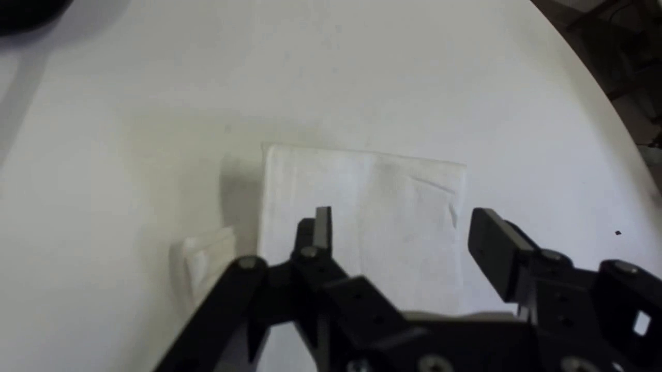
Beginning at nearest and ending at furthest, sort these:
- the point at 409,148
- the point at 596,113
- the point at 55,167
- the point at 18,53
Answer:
the point at 55,167, the point at 18,53, the point at 409,148, the point at 596,113

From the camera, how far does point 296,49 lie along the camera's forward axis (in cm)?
33.4

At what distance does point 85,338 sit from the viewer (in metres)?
0.194

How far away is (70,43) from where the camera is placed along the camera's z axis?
26.2 centimetres

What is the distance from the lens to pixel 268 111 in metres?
0.296

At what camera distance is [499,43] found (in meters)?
0.456

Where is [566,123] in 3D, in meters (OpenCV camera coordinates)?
(0.270, -0.073, 0.436)

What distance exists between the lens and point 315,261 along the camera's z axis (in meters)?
0.120

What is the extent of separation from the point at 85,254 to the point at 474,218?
0.205 metres

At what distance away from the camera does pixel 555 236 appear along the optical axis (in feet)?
1.153

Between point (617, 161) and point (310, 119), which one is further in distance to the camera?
point (617, 161)

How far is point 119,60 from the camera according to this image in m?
0.269

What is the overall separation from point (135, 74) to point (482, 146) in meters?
0.305

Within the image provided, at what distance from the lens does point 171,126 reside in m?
0.261

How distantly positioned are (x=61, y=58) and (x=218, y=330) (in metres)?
0.257

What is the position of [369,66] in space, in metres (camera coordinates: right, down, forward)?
(0.036, -0.113, 0.358)

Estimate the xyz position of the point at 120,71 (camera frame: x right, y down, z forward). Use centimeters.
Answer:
(-14.8, -8.1, 26.6)

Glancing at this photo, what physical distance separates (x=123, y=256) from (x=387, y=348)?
190 millimetres

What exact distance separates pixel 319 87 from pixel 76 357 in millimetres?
247

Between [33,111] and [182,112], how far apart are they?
8.6 cm

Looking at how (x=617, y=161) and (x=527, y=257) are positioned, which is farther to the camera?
(x=617, y=161)

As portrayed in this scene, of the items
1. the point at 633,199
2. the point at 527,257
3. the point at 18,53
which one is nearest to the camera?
the point at 527,257
